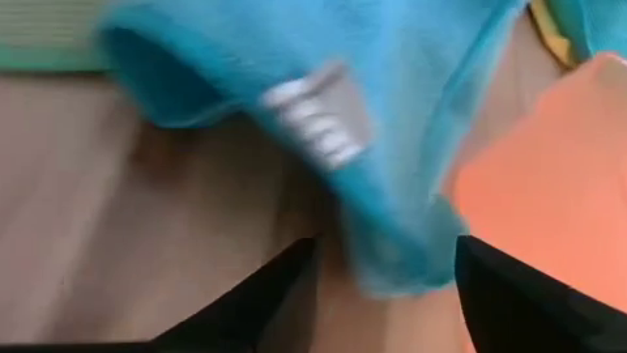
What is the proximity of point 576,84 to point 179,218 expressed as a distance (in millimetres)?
133

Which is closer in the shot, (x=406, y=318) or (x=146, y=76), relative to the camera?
(x=146, y=76)

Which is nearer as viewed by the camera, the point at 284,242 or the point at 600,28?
the point at 284,242

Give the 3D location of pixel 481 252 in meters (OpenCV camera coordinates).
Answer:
(0.037, 0.017, 0.091)

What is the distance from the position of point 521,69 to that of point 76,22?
0.207m

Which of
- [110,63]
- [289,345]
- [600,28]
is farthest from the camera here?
[600,28]

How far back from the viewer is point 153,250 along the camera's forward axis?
0.361ft

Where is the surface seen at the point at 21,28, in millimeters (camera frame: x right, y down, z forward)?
(-73, -37, 114)

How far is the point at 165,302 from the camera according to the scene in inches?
4.20

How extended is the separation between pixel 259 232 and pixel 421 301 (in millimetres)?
59

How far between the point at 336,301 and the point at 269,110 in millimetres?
65

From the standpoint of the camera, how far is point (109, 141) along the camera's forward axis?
0.115 m

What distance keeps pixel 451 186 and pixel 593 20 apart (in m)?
0.167

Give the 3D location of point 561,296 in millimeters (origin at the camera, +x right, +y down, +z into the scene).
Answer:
(42, 21, 69)

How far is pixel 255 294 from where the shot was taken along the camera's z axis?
0.074 m

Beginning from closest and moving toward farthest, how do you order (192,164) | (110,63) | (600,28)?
(110,63) → (192,164) → (600,28)

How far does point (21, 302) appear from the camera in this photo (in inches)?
3.72

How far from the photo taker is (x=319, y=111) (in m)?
0.094

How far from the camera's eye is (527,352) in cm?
6.9

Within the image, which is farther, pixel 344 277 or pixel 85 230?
pixel 344 277

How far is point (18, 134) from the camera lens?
0.348 ft

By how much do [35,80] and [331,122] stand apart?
76 mm

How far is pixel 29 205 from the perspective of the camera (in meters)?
0.102
